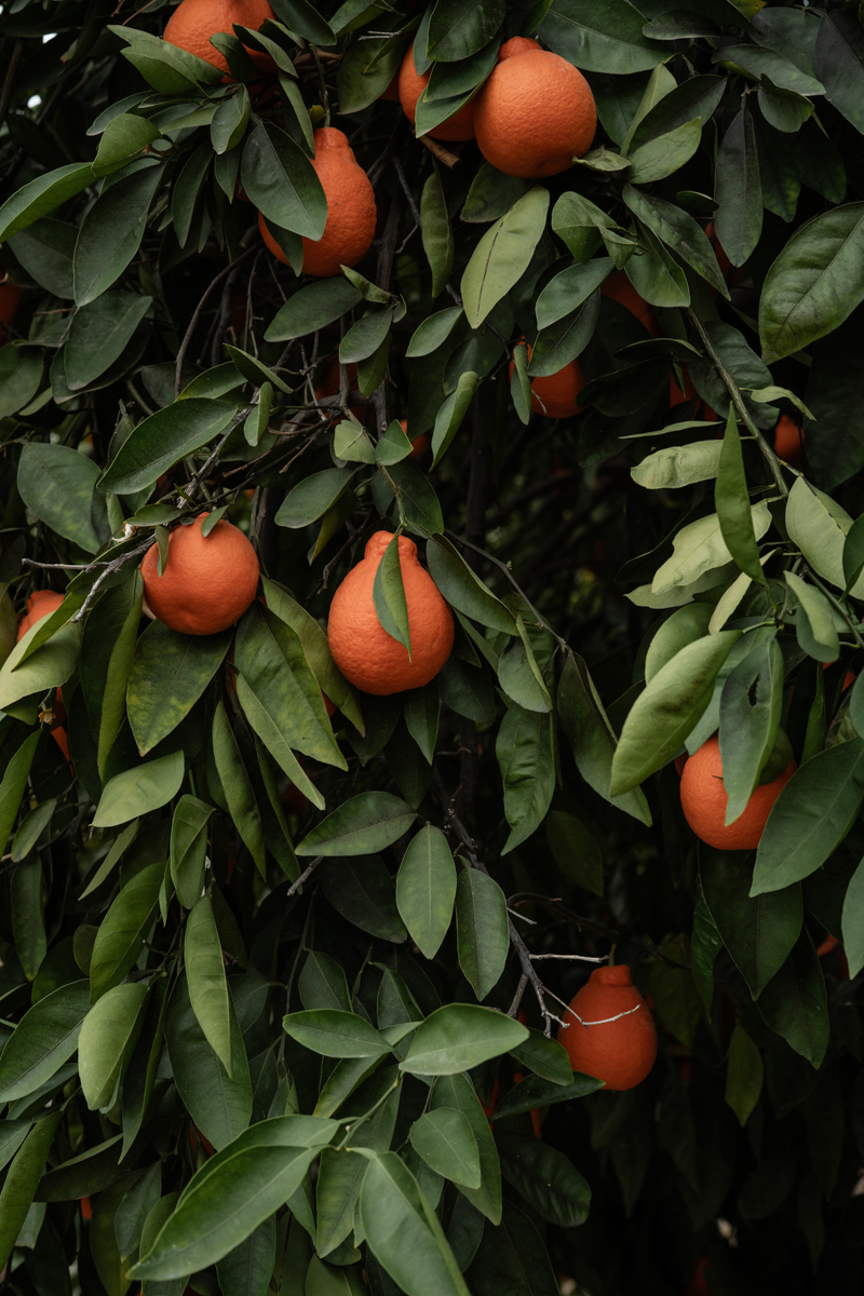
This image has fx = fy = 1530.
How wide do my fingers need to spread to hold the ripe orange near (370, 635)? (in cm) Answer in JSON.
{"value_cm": 8.0}
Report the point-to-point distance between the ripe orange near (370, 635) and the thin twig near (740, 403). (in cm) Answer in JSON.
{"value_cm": 27.4}
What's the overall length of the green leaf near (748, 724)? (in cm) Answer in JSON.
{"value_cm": 9.7}
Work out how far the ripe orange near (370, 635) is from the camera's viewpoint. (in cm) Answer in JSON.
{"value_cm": 95.3}
